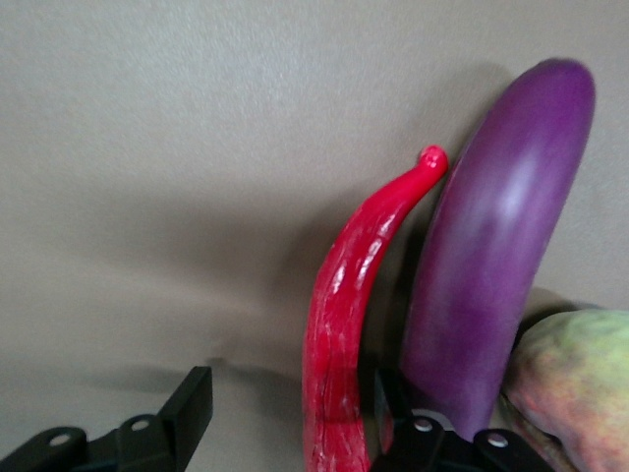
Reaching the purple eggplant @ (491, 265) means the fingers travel 68 mm right, 57 mm up and 34 mm back.
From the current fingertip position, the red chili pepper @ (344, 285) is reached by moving 20 mm right, 48 mm up and 22 mm back.
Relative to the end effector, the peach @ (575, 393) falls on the right.
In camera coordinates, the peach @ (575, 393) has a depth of 130 mm.
